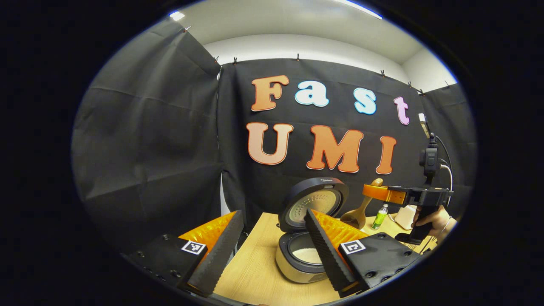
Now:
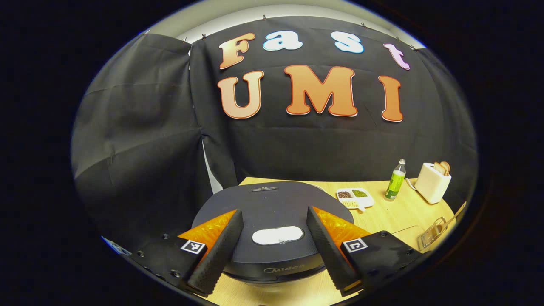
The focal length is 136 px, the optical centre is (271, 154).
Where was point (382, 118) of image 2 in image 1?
[375, 172]
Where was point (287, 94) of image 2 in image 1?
[309, 151]
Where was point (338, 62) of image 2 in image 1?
[353, 124]
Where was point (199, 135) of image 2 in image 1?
[220, 170]
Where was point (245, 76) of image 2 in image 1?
[275, 126]
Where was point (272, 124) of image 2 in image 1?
[291, 173]
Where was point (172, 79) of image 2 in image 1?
[203, 108]
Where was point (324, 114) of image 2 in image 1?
[334, 170]
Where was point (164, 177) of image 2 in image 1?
[186, 206]
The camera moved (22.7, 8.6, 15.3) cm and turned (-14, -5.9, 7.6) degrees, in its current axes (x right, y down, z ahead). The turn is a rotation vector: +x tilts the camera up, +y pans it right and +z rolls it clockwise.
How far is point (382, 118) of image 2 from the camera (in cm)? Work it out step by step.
Same point in image 1: (375, 172)
Lens distortion: too large to triangulate
Estimated depth ≈ 52.1 cm
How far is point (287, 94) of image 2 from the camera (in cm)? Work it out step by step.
Same point in image 1: (309, 151)
Lens distortion: too large to triangulate
Estimated depth ≈ 63.9 cm
